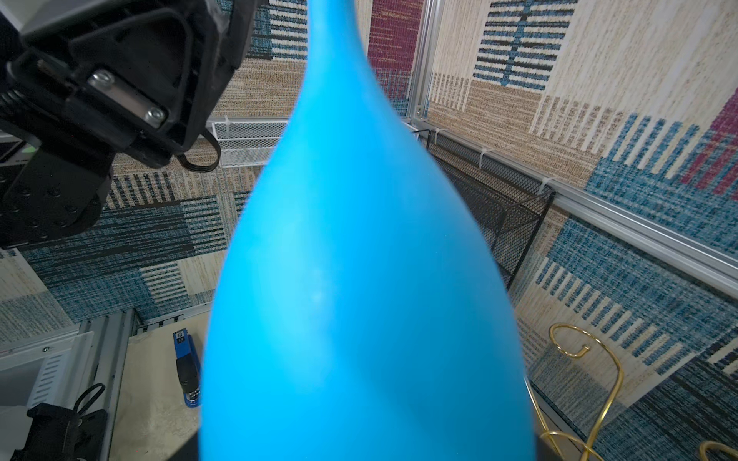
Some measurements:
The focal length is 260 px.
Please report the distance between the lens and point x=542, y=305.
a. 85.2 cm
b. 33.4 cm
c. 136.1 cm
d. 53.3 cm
d

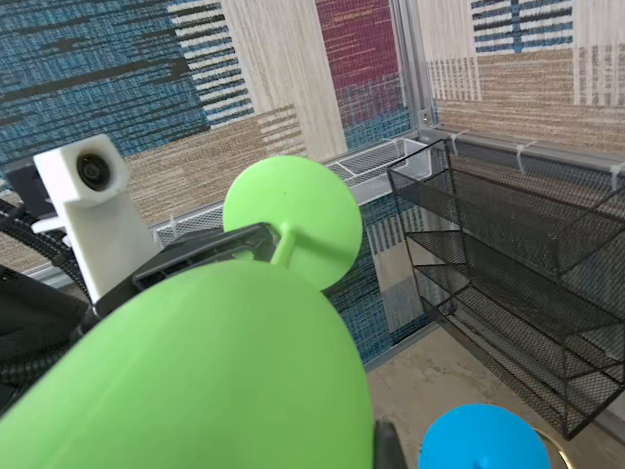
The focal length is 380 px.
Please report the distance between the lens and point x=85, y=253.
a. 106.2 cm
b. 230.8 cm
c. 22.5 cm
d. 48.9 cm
c

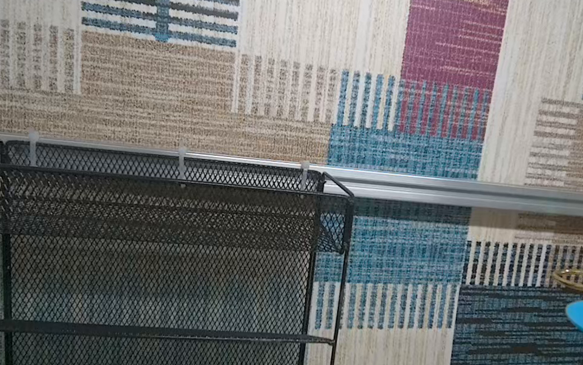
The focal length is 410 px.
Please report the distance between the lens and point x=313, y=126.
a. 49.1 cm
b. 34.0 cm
a

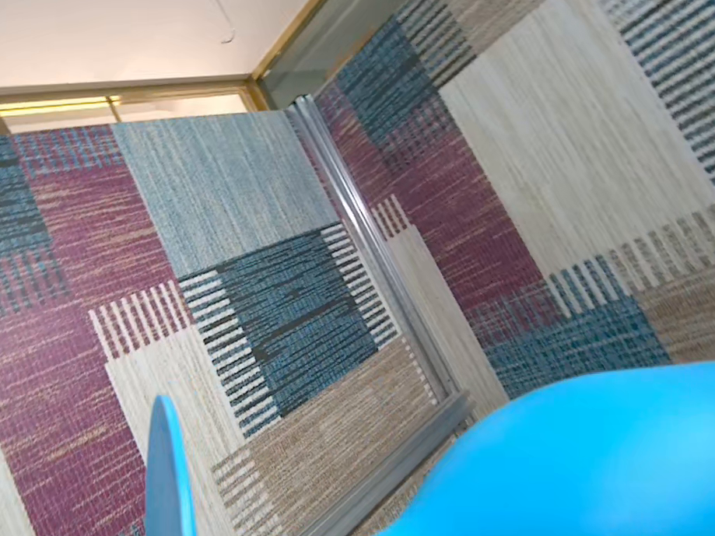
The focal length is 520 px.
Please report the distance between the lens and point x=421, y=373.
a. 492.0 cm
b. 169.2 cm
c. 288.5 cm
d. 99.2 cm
d

